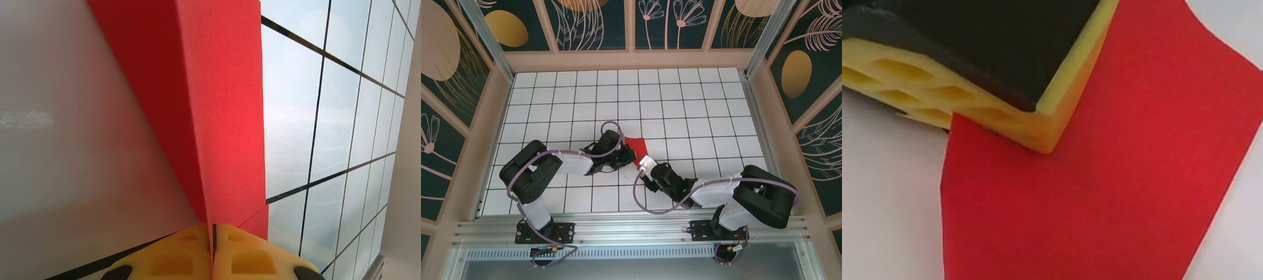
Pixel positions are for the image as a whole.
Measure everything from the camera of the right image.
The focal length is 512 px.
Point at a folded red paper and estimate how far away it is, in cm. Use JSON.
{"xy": [1087, 235], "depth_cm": 14.1}
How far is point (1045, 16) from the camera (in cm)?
8.8
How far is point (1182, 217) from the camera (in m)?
0.153
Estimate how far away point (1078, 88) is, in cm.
11.1
